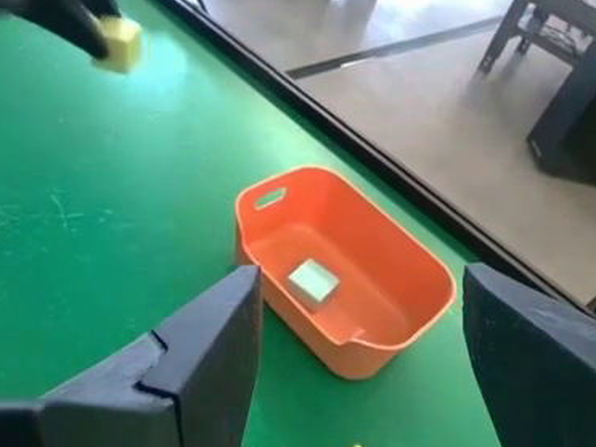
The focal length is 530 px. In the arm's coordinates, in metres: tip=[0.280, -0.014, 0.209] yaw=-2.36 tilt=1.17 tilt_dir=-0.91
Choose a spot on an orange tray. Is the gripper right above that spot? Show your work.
Orange tray: at (307, 217)
Where the gripper would land: below the image
Error right in the image ≈ 0.035 m
Error up in the image ≈ 0.238 m
Image right, in the arm's axes = (cos(yaw), sin(yaw)) = (cos(-2.36), sin(-2.36)) = (-0.710, -0.704)
Image up, in the arm's axes = (-sin(yaw), cos(yaw)) = (0.704, -0.710)
Move = error right × image right + error up × image up = 0.035 × (-0.710, -0.704) + 0.238 × (0.704, -0.710) = (0.143, -0.194) m
New position = tip + move = (0.280, -0.014) + (0.143, -0.194) = (0.423, -0.208) m
Length of the move = √(0.143² + (-0.194)²) = 0.241 m
Lined up (within 0.02 m)? 0.241 ≥ 0.02, so no
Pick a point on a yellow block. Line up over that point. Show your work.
Yellow block: at (119, 29)
Where the gripper would land: below the image
Error right in the image ≈ -0.134 m
Error up in the image ≈ 0.306 m
Image right, in the arm's axes = (cos(yaw), sin(yaw)) = (cos(-2.36), sin(-2.36)) = (-0.710, -0.704)
Image up, in the arm's axes = (-sin(yaw), cos(yaw)) = (0.704, -0.710)
Move = error right × image right + error up × image up = -0.134 × (-0.710, -0.704) + 0.306 × (0.704, -0.710) = (0.311, -0.123) m
New position = tip + move = (0.280, -0.014) + (0.311, -0.123) = (0.591, -0.137) m
Length of the move = √(0.311² + (-0.123)²) = 0.334 m
Lined up before moving (within 0.02 m)? 0.334 ≥ 0.02, so no
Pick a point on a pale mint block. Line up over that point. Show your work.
Pale mint block: at (312, 280)
Where the gripper would land: below the image
Error right in the image ≈ 0.040 m
Error up in the image ≈ 0.173 m
Image right, in the arm's axes = (cos(yaw), sin(yaw)) = (cos(-2.36), sin(-2.36)) = (-0.710, -0.704)
Image up, in the arm's axes = (-sin(yaw), cos(yaw)) = (0.704, -0.710)
Move = error right × image right + error up × image up = 0.040 × (-0.710, -0.704) + 0.173 × (0.704, -0.710) = (0.093, -0.151) m
New position = tip + move = (0.280, -0.014) + (0.093, -0.151) = (0.373, -0.165) m
Length of the move = √(0.093² + (-0.151)²) = 0.177 m
Lined up before moving (within 0.02 m)? 0.177 ≥ 0.02, so no
